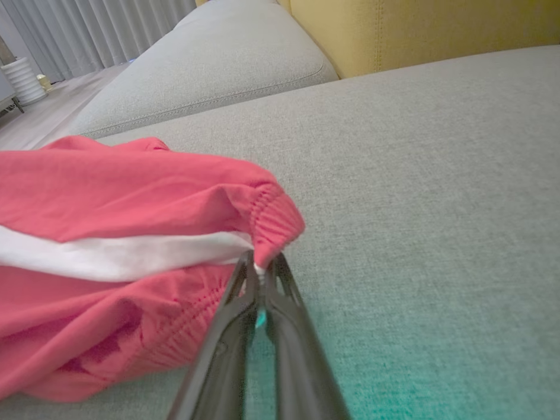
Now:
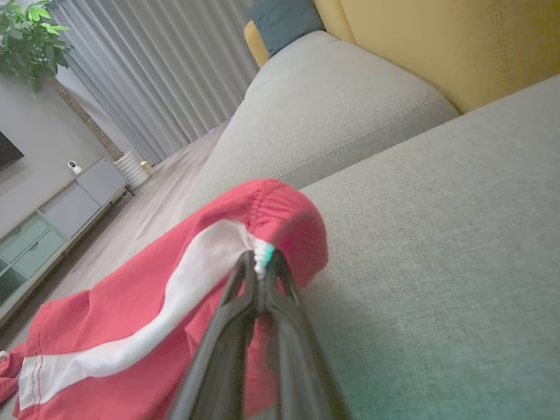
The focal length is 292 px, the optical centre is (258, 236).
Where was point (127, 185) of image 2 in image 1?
[15, 98]
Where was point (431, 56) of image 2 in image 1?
[334, 35]
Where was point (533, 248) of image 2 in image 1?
[315, 151]
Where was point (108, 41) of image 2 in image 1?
out of view
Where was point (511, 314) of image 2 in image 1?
[283, 183]
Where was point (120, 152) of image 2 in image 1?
[12, 55]
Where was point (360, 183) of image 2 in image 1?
[235, 109]
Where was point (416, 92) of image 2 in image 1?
[314, 62]
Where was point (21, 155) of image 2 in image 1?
out of view
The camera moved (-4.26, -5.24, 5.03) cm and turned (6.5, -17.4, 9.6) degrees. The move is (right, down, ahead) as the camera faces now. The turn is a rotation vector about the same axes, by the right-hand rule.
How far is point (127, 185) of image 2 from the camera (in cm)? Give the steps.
In image 1: (15, 98)
Lens distortion: too large to triangulate
Estimated depth ≈ 310.5 cm
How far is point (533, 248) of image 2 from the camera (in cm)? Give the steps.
In image 1: (315, 151)
Lens distortion: too large to triangulate
Estimated depth ≈ 13.6 cm
